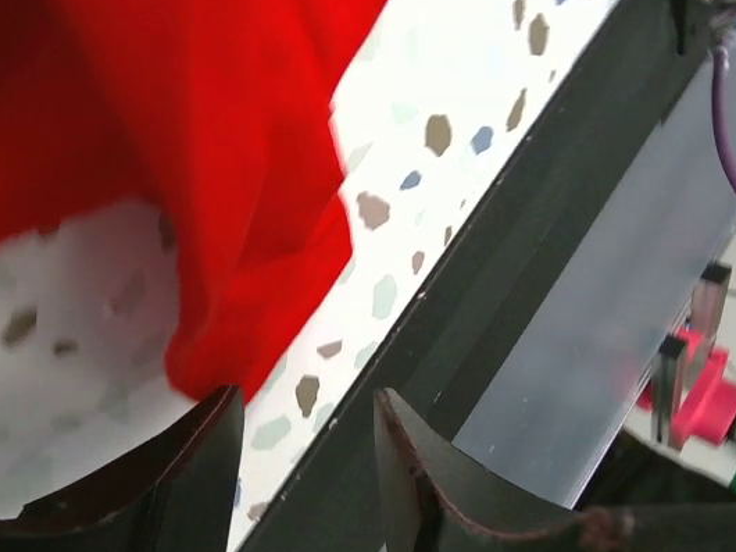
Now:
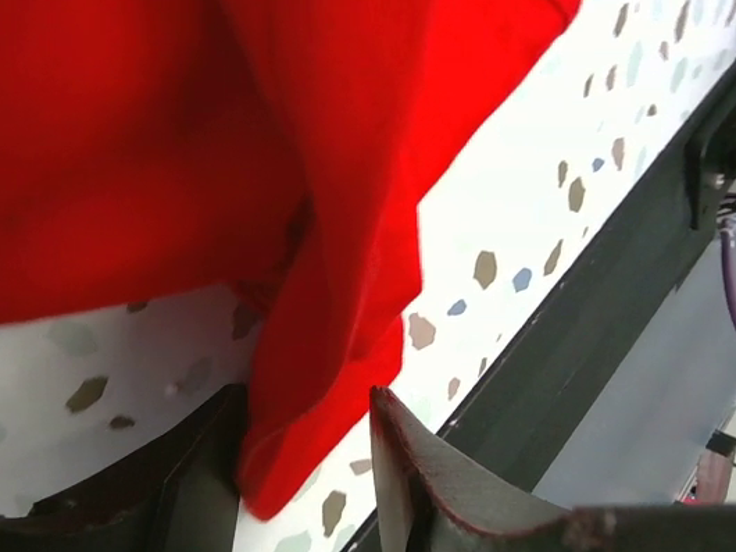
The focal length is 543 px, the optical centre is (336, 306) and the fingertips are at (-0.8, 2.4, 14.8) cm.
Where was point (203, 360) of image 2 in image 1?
[136, 276]
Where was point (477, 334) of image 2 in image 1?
[437, 204]
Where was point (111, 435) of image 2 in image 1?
[56, 363]
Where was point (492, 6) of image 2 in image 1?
out of view
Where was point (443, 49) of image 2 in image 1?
out of view
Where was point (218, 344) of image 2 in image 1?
[148, 258]
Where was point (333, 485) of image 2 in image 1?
[303, 371]
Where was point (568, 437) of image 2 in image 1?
[547, 291]
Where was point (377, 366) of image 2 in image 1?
[324, 253]
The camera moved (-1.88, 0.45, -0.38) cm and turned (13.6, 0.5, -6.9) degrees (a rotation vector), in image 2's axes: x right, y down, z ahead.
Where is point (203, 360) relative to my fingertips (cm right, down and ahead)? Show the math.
Same point in image 1: (136, 276)
Lens distortion: small
With the camera's turn undone = (136, 276) rotated by (-13.6, -0.5, 6.9) degrees = (126, 381)
Parallax in x = 126 - 203 = -77 px
Pixels from centre = 126 - 336 = -210 px
Depth = (focal length * move right - pixels from centre * move ahead) / parallax = (543 * (-1.88) - (-210) * (-0.38)) / (-77) = (-1020.84 - 79.8) / (-77) = -1100.64 / (-77) = 14.3 cm
Right of the camera = (x - centre x) * depth / focal length = (203 - 336) * 14.3 / 543 = -3.5 cm
Down from the camera = (y - centre y) * depth / focal length = (360 - 306) * 14.3 / 543 = 1.4 cm
Offset = (right, down, depth) - fingertips = (-3.5, 1.4, 14.3) - (-0.8, 2.4, 14.8) = (-2.7, -1.0, -0.5) cm
Between the fingers? maybe
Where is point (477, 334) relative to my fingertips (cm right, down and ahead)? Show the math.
Same point in image 1: (437, 204)
Lens distortion: small
With the camera's turn undone = (437, 204) rotated by (-13.6, -0.5, 6.9) degrees = (434, 346)
Parallax in x = 434 - 477 = -43 px
Pixels from centre = 434 - 336 = 98 px
Depth = (focal length * move right - pixels from centre * move ahead) / parallax = (543 * (-1.88) - 98 * (-0.38)) / (-43) = (-1020.84 - (-37.24)) / (-43) = -983.6 / (-43) = 22.9 cm
Right of the camera = (x - centre x) * depth / focal length = (477 - 336) * 22.9 / 543 = 5.9 cm
Down from the camera = (y - centre y) * depth / focal length = (334 - 306) * 22.9 / 543 = 1.2 cm
Offset = (right, down, depth) - fingertips = (5.9, 1.2, 22.9) - (-0.8, 2.4, 14.8) = (6.7, -1.2, 8.1) cm
Between the fingers? no
